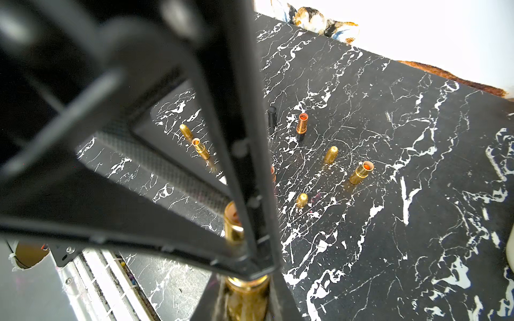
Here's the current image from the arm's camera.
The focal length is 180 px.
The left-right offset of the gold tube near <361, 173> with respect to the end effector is eighteen centimetres right.
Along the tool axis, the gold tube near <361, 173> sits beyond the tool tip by twenty centimetres.
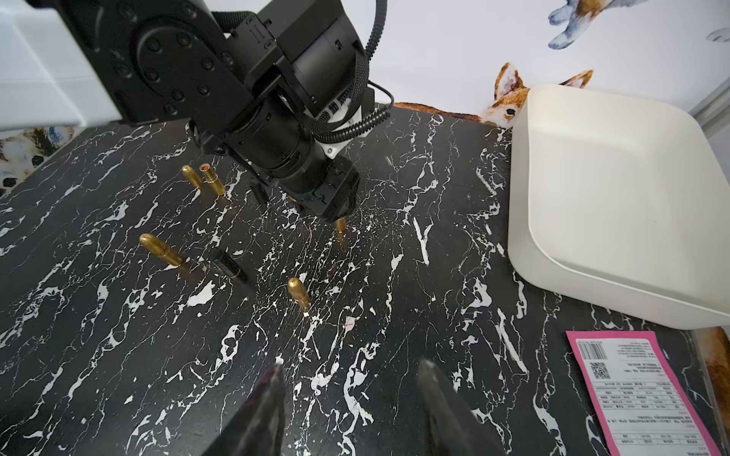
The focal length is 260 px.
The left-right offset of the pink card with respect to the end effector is thirty-three centimetres right.
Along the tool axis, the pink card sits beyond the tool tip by eleven centimetres.
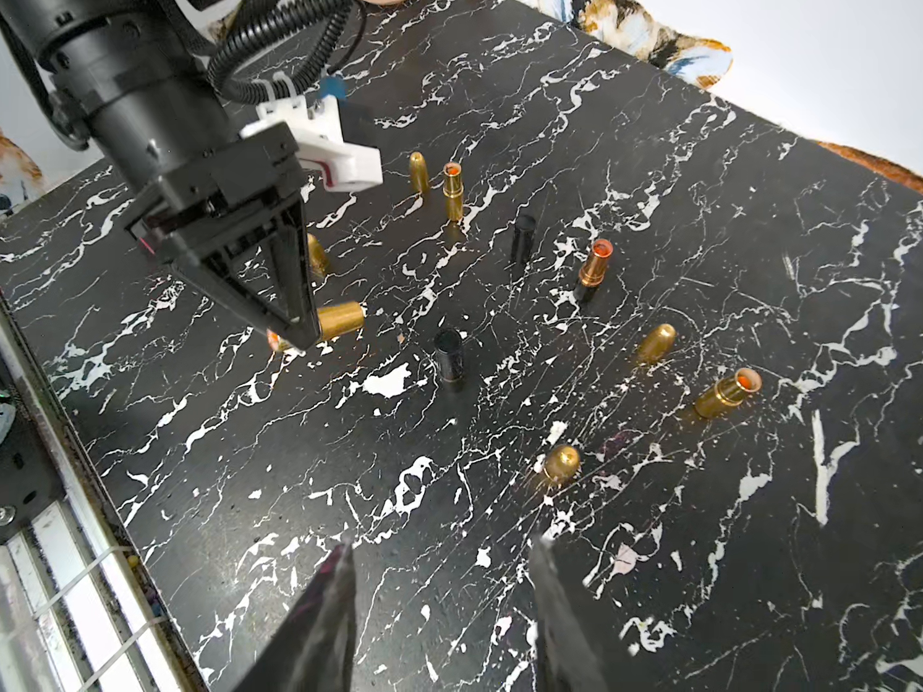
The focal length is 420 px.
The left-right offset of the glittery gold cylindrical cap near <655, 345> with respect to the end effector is seventeen centimetres right.
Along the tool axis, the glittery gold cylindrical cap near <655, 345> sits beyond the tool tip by twenty-three centimetres.
